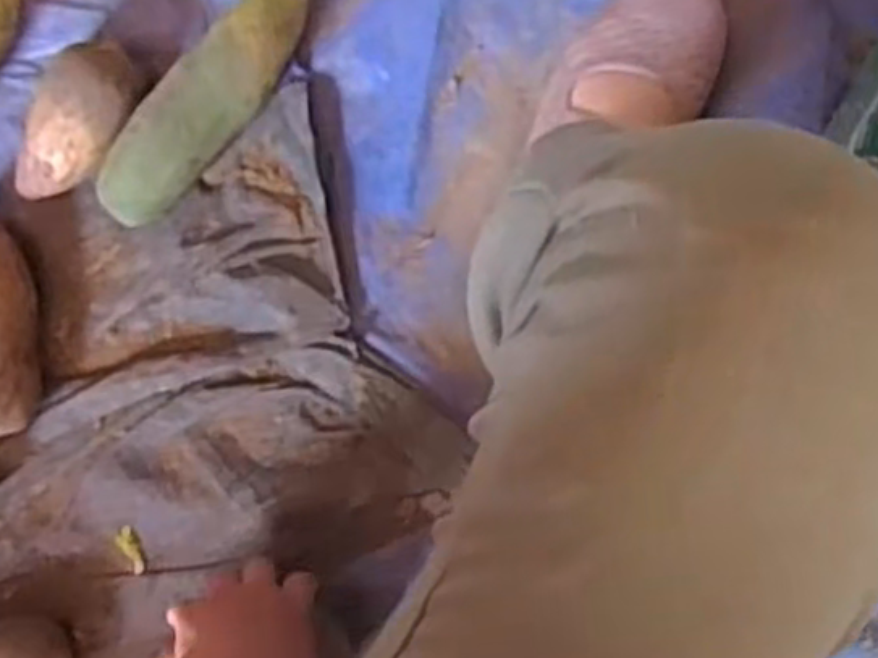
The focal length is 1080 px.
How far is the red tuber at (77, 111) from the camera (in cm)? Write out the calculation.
Edges: (111, 40), (31, 201)
Real size ≈ 11.5 cm
Apparent size = sqrt((111 - 31)^2 + (201 - 40)^2) = 180 px
Depth = focal length * real size / apparent size = 1080 * 11.5 / 180 = 69.0 cm
